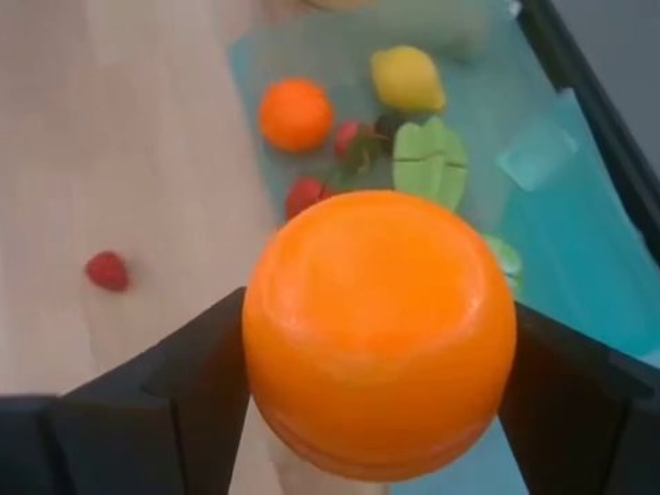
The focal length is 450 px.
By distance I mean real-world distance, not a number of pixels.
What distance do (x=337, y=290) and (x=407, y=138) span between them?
0.241 m

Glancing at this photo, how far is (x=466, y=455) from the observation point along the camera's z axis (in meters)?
0.276

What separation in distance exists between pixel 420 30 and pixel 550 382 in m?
0.315

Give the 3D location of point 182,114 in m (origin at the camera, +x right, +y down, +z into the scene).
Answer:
(-0.114, -0.102, 0.339)

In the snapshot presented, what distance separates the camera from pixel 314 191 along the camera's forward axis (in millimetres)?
281

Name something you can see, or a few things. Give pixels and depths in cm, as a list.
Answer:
- orange toy fruit (380, 327): 7.6 cm

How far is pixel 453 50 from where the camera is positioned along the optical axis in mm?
346

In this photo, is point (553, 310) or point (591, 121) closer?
point (553, 310)

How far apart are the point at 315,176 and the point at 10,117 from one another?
0.239 m

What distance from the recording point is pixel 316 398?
7.8 centimetres

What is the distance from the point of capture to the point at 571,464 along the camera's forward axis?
0.071 meters

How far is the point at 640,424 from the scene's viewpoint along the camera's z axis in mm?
58

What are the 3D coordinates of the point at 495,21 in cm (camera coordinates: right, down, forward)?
(11.8, -16.1, 31.7)

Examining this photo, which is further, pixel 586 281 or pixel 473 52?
pixel 473 52

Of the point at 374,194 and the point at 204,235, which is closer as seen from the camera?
the point at 374,194

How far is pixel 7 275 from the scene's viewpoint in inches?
11.68

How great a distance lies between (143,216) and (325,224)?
26.2cm

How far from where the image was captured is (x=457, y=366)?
76 millimetres
